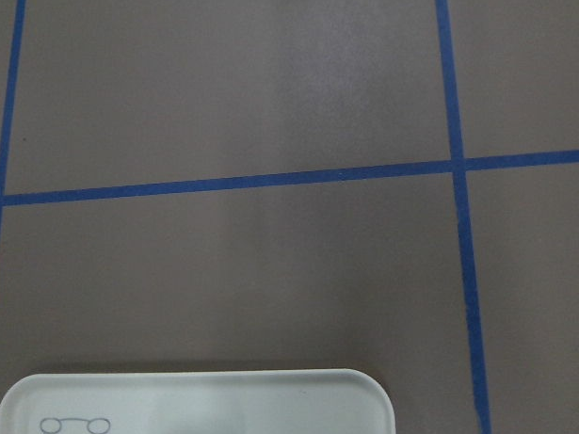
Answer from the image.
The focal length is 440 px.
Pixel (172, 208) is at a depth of 14.6 inches.
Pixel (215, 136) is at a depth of 14.8 inches.
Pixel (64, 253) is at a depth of 14.9 inches.
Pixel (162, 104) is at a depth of 15.3 inches.
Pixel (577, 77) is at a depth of 13.4 inches.
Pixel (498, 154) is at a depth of 13.4 inches.
